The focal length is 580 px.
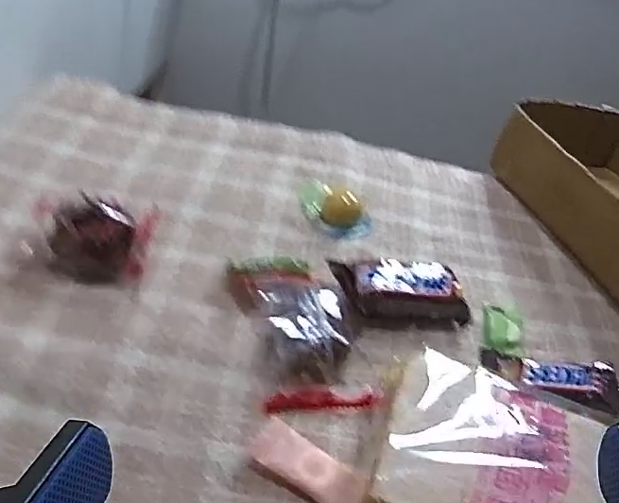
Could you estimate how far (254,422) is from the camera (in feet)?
0.765

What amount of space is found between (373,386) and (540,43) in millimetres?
664

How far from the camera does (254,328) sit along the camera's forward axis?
0.904 feet

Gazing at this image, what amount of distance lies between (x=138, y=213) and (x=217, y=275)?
0.066m

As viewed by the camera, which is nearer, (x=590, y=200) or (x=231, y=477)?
(x=231, y=477)

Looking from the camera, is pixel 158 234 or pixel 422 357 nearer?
pixel 422 357

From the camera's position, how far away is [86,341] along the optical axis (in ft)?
0.809

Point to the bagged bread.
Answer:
[486,477]

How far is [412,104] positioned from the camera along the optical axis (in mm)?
819

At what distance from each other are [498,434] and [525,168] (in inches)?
10.24

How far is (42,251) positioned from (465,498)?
9.26 inches

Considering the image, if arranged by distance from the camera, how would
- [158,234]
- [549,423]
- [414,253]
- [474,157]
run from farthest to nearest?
[474,157] > [414,253] > [158,234] > [549,423]

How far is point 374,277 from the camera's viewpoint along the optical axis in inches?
11.49

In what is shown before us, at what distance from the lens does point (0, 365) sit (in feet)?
0.740

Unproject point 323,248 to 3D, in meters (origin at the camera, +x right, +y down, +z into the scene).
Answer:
(0.008, -0.002, 0.334)

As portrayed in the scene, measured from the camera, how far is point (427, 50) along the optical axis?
0.768 metres

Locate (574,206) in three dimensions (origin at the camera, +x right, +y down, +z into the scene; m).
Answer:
(0.181, -0.031, 0.368)

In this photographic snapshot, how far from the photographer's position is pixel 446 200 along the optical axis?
402mm
